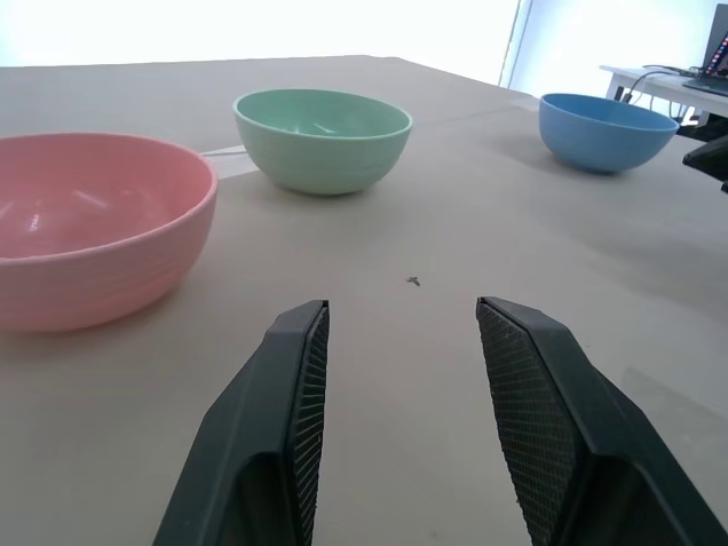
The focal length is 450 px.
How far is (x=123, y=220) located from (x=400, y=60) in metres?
0.796

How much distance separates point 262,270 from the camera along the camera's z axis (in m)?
0.251

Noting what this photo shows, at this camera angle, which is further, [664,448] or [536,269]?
[536,269]

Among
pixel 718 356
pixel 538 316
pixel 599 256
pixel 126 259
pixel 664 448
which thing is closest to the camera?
pixel 664 448

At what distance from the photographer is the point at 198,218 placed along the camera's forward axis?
0.656 feet

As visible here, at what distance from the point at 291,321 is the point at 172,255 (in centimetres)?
13.0

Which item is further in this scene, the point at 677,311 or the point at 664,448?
the point at 677,311

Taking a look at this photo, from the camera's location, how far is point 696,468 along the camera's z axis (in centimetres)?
17.7

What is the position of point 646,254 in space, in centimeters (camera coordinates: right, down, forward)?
(20.5, -1.3, 32.5)

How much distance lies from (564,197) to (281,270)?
0.910 ft

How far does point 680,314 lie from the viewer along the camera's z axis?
10.46 inches

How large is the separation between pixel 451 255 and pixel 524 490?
0.222 m

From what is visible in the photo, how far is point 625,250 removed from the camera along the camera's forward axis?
1.072 feet

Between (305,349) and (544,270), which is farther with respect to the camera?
(544,270)

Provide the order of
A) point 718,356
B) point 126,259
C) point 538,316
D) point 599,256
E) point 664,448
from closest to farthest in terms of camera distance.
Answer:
point 664,448 → point 538,316 → point 126,259 → point 718,356 → point 599,256

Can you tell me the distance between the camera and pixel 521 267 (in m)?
0.290

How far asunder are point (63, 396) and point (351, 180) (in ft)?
0.725

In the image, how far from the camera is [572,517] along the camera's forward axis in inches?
2.47

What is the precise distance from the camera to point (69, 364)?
0.181m

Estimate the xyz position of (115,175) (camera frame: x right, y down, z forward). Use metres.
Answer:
(-0.153, -0.060, 0.274)

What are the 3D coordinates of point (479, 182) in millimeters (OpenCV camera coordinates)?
(104, -82, 406)

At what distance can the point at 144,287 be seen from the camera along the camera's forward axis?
0.634 feet

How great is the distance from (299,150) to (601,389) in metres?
0.273
